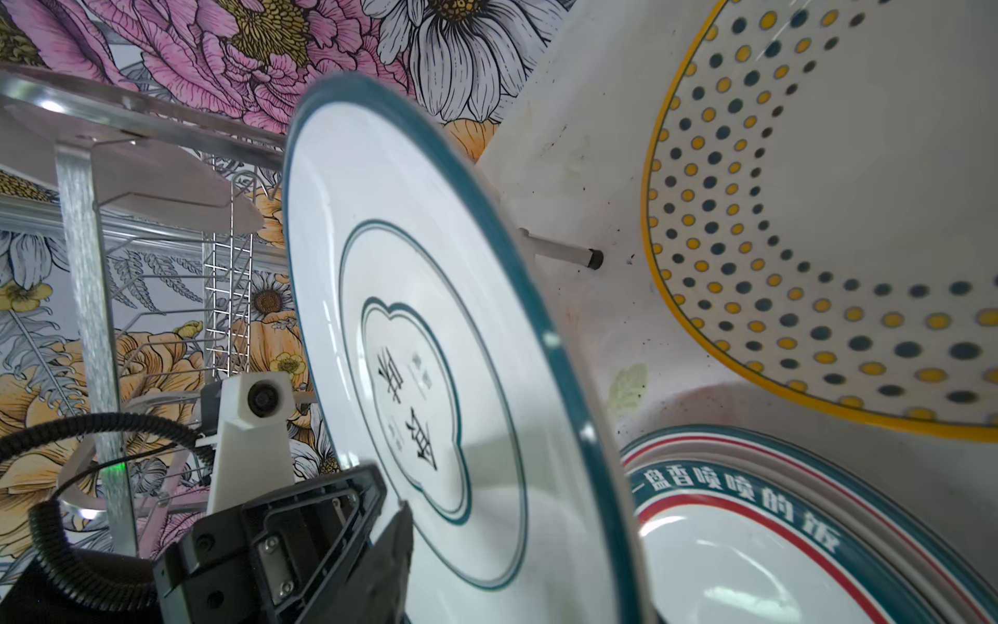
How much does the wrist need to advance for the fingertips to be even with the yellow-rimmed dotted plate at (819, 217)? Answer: 4.1 in
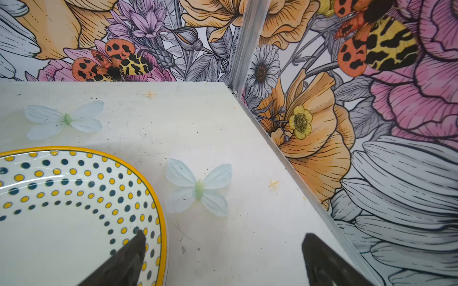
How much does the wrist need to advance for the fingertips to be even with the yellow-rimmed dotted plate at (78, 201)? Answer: 2.5 in
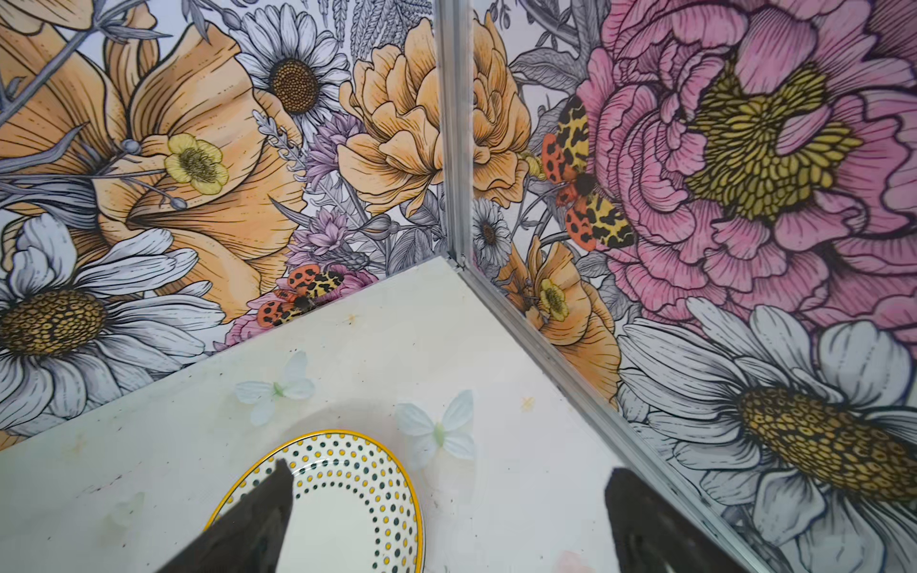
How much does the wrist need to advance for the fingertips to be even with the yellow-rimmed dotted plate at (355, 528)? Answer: 5.3 in
